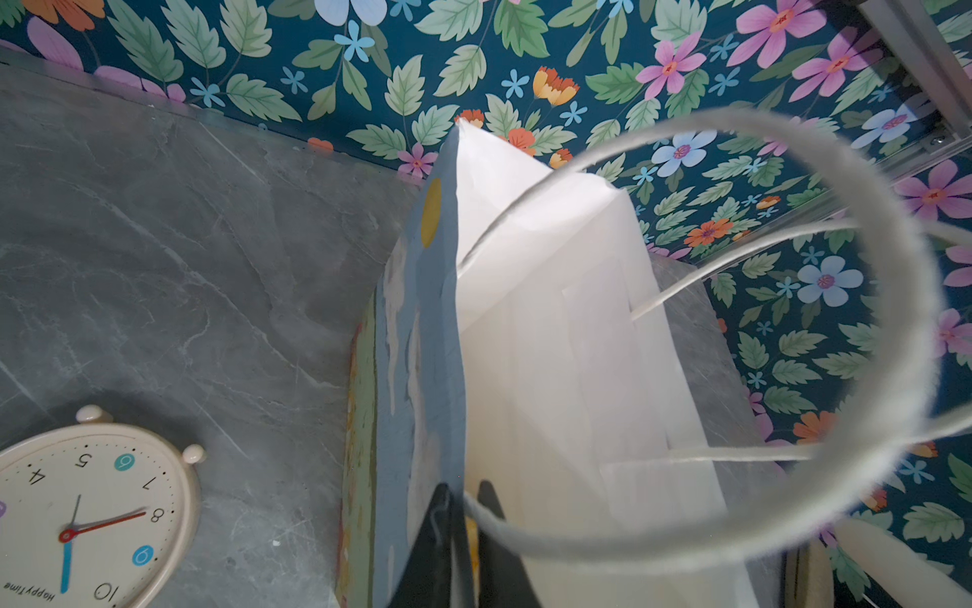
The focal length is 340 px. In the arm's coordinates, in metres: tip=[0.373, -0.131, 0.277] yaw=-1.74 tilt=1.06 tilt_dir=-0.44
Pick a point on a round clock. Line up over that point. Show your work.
Round clock: at (99, 486)
Spot straight below the gripper: (399, 510)
Offset right in the image ≈ -0.152 m
Offset up in the image ≈ 0.016 m
Image right, in the arm's axes = (cos(yaw), sin(yaw)) = (cos(-1.74), sin(-1.74)) = (-0.168, -0.986)
Image up, in the arm's axes = (-sin(yaw), cos(yaw)) = (0.986, -0.168)
Move = offset right × image right + offset up × image up = -0.152 × (-0.168, -0.986) + 0.016 × (0.986, -0.168) = (0.041, 0.147) m
Target = tip + move = (0.373, -0.131) + (0.041, 0.147) = (0.414, 0.016) m
Length of the move = √(0.041² + 0.147²) = 0.153 m
Lined up to begin with (within 0.02 m)? 0.153 ≥ 0.02, so no
